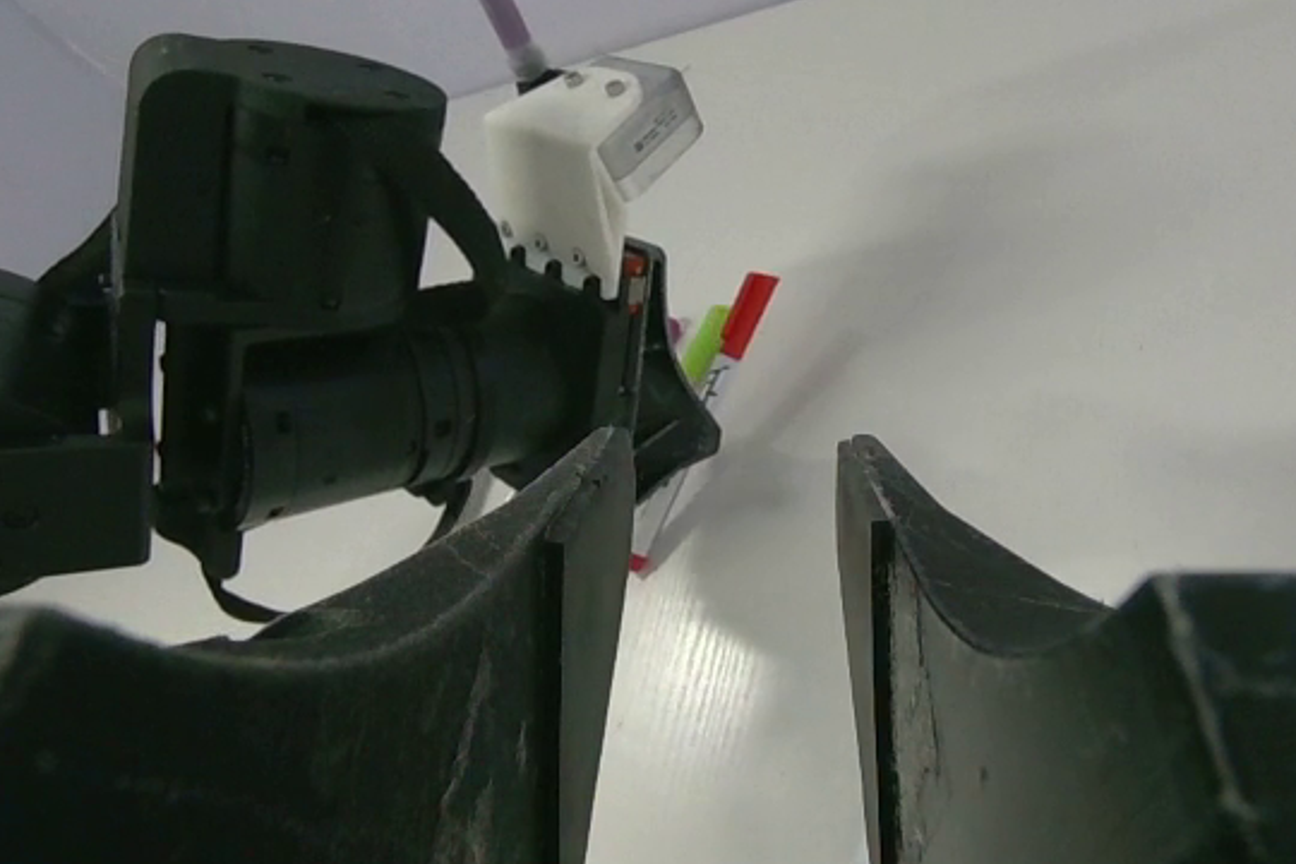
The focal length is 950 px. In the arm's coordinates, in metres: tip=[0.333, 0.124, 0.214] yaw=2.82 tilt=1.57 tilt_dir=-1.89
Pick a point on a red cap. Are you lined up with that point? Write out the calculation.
Red cap: at (757, 294)
Going straight down, the gripper lands at: (1058, 764)
Gap right in the image ≈ -0.102 m
Gap up in the image ≈ 0.227 m
Image right, in the arm's axes = (cos(yaw), sin(yaw)) = (cos(2.82), sin(2.82)) = (-0.949, 0.316)
Image up, in the arm's axes = (-sin(yaw), cos(yaw)) = (-0.316, -0.949)
Move = gap right × image right + gap up × image up = -0.102 × (-0.949, 0.316) + 0.227 × (-0.316, -0.949) = (0.025, -0.248) m
Target = tip + move = (0.333, 0.124) + (0.025, -0.248) = (0.358, -0.124) m
Length of the move = √(0.025² + (-0.248)²) = 0.249 m
Lined up (within 0.02 m)? 0.249 ≥ 0.02, so no
